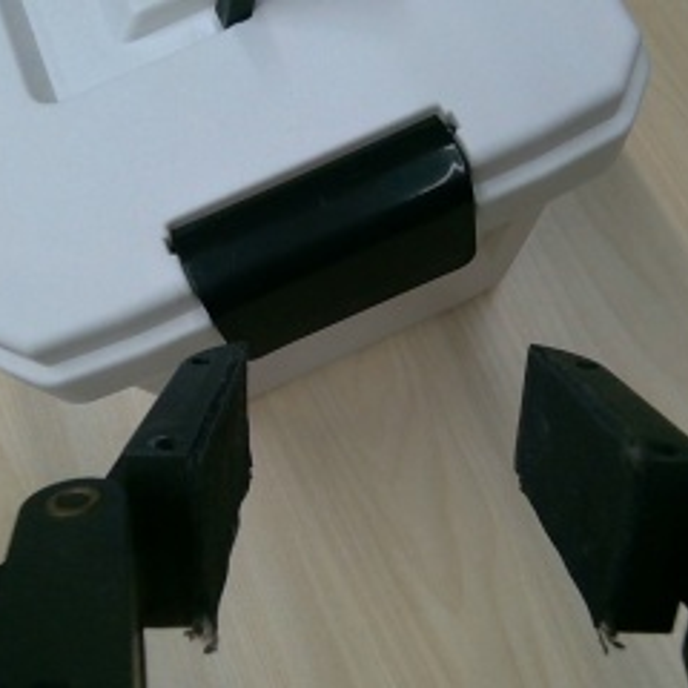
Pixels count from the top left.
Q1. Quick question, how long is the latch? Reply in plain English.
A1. At its longest, the latch measures roughly 68 mm.

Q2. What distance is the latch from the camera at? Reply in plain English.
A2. The depth of the latch is 140 mm.

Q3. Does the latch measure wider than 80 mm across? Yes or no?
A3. No

